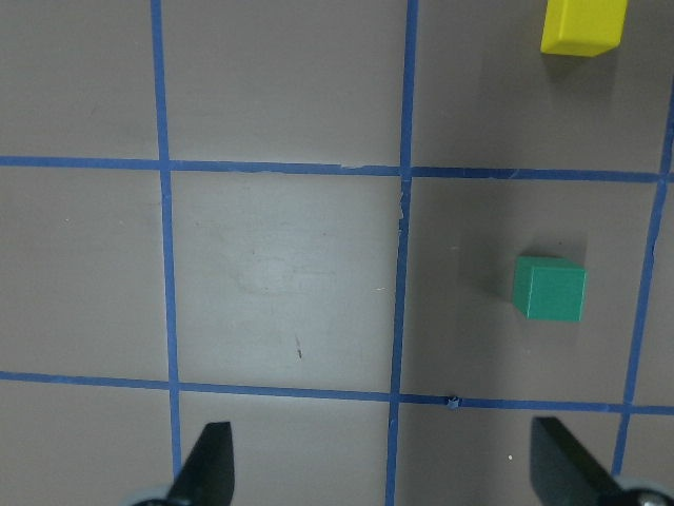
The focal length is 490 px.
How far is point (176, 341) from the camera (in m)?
0.530
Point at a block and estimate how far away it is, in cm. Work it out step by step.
Location: (549, 290)
Edges: (514, 286), (584, 291)
Apparent span = √((584 − 514)² + (291 − 286)²) = 70 px
True span ≈ 6.1 cm
Distance = focal length × true span ÷ apparent span = 490 × 6.1 ÷ 70 = 42.7 cm
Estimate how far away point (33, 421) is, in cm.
56.5
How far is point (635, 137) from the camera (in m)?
0.451
